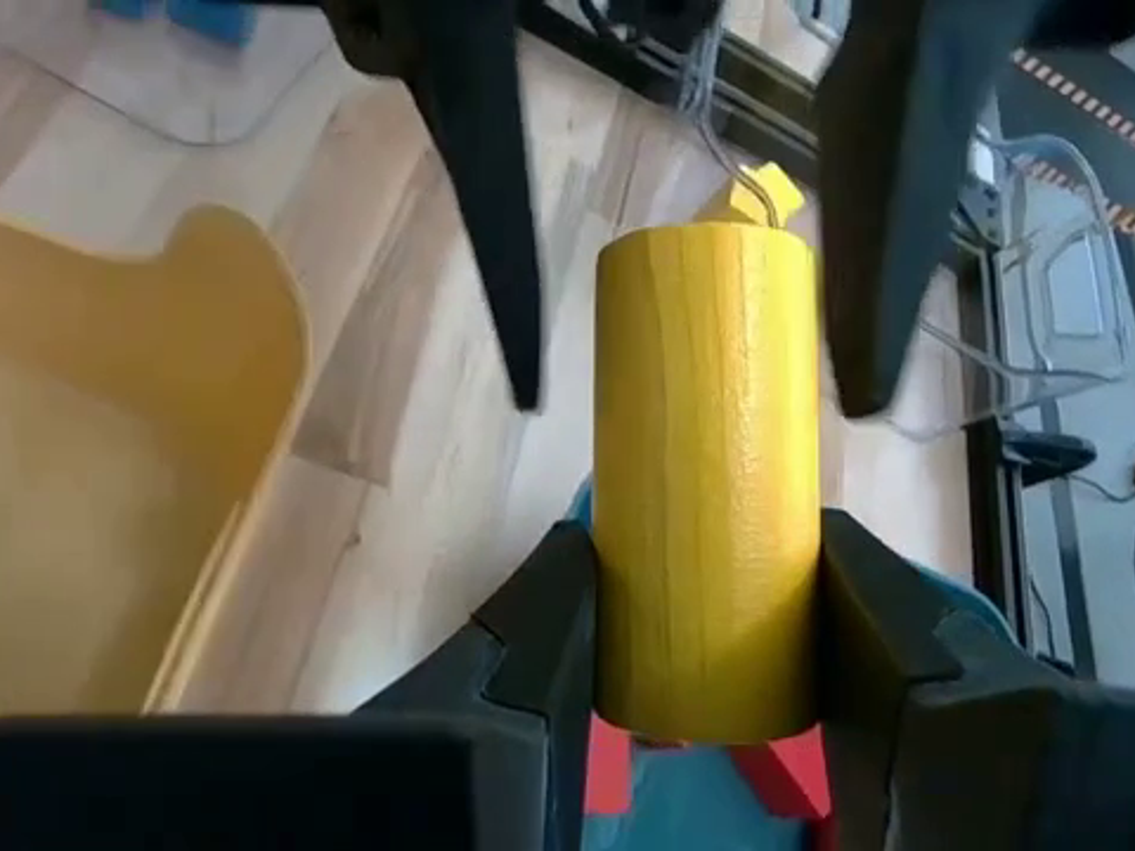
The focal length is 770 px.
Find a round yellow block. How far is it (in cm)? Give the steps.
Position in the image: (708, 497)
Opposite edges: (707, 223), (707, 741)
Size in the image = 741 - 223 = 518 px
Actual size ≈ 6.1 cm
Distance = focal length · actual size / size in the image = 770 · 6.1 / 518 = 9.1 cm
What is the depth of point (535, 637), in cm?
7.2
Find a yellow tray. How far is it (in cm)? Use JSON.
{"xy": [93, 374], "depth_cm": 26.0}
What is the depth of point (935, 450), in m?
0.453
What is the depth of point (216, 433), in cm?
26.2
